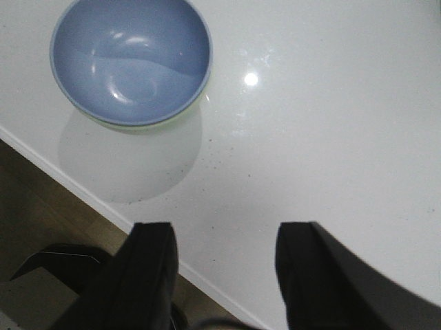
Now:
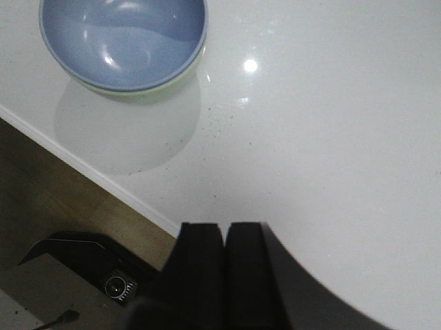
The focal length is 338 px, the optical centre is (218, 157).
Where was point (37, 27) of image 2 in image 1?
[45, 55]
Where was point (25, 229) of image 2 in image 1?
[20, 240]
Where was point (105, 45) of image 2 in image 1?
[111, 78]
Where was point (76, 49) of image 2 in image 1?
[83, 81]
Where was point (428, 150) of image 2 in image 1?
[422, 188]
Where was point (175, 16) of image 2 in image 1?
[180, 51]
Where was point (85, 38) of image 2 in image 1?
[93, 72]
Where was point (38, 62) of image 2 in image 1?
[46, 90]
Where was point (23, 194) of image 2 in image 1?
[19, 205]
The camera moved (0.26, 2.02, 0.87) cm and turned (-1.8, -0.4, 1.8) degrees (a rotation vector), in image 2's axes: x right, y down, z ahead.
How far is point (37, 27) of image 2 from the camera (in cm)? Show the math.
Same point in image 1: (45, 55)
Lens distortion: small
With the camera's turn undone = (45, 55) rotated by (1.8, 0.4, -1.8) degrees = (43, 49)
Disparity in y = 49 − 27 = 22 px
Pixels from centre = 49 − 157 = -108 px
Depth = (focal length × move down − pixels from centre × move ahead) ÷ disparity = (338 × 2.02 − (-108) × 0.87) ÷ 22 = (682.76 − (-93.96)) ÷ 22 = 776.72 ÷ 22 = 35.3 cm
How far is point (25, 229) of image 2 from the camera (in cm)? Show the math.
Same point in image 1: (20, 240)
Lens distortion: small
With the camera's turn undone = (20, 240) rotated by (1.8, 0.4, -1.8) degrees = (27, 235)
Disparity in y = 235 − 229 = 6 px, too small to triangulate
Depth ≈ 103.7 cm
